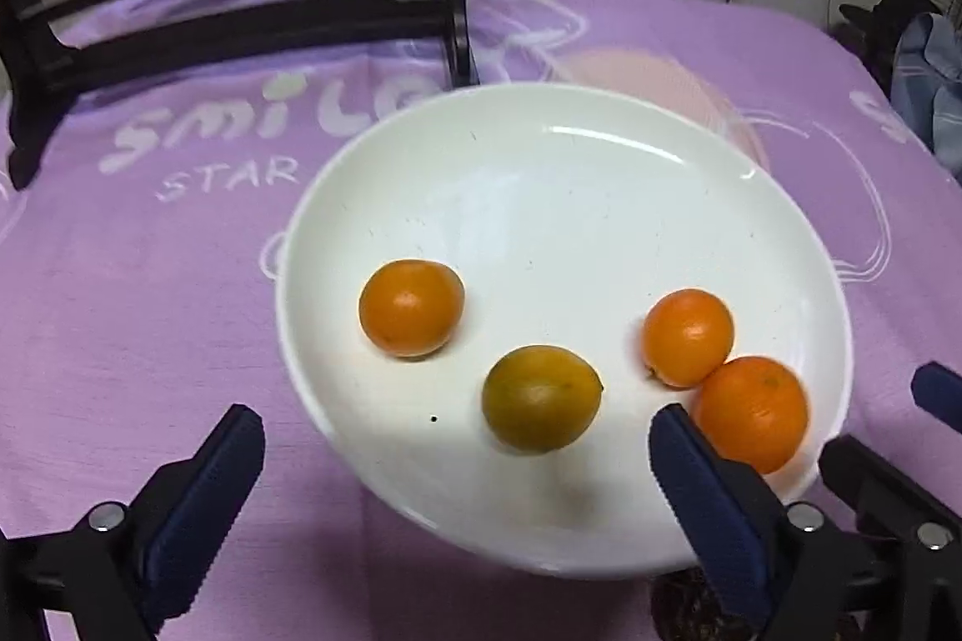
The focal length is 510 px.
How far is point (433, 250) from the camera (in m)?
0.239
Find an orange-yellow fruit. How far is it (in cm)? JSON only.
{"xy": [409, 298], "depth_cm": 18.7}
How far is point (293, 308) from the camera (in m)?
0.188
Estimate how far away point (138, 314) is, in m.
0.214
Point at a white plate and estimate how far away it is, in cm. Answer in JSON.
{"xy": [571, 204], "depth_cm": 26.1}
